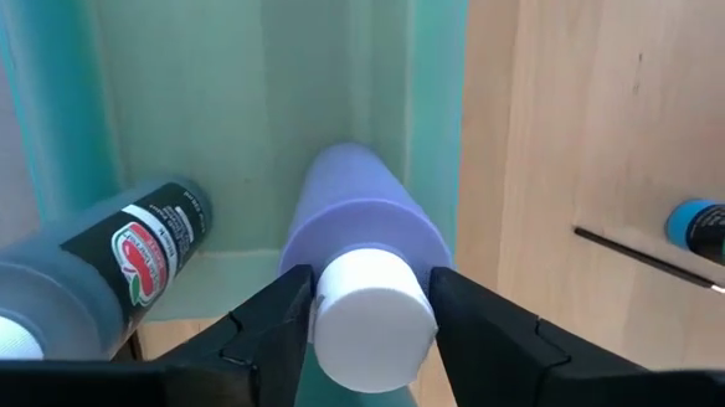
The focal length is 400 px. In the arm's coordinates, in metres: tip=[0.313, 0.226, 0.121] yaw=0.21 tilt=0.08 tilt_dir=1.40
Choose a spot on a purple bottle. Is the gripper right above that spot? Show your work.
Purple bottle: at (365, 236)
Where the gripper would land: (368, 283)
Offset right in the image ≈ -0.001 m
Offset up in the image ≈ 0.014 m
Image right, in the arm's axes = (cos(yaw), sin(yaw)) = (cos(0.21), sin(0.21)) = (0.978, 0.208)
Image up, in the arm's axes = (-sin(yaw), cos(yaw)) = (-0.208, 0.978)
Move = offset right × image right + offset up × image up = -0.001 × (0.978, 0.208) + 0.014 × (-0.208, 0.978) = (-0.004, 0.013) m
New position = tip + move = (0.313, 0.226) + (-0.004, 0.013) = (0.309, 0.239) m
Length of the move = √((-0.004)² + 0.013²) = 0.014 m
Lined up (within 0.02 m)? 0.014 < 0.02, so yes
